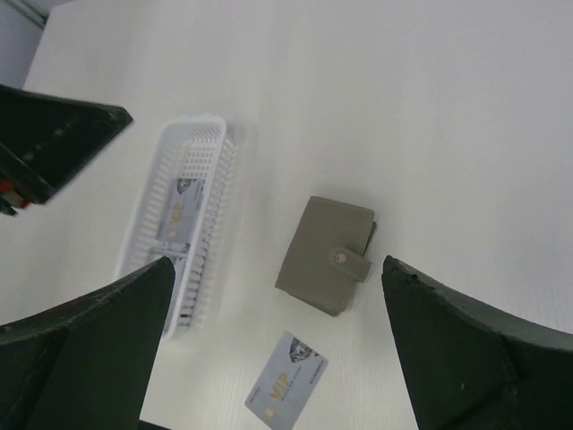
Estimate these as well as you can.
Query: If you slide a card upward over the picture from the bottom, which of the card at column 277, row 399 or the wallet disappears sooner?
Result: The card
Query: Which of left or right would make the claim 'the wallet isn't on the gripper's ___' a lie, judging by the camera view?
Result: Right
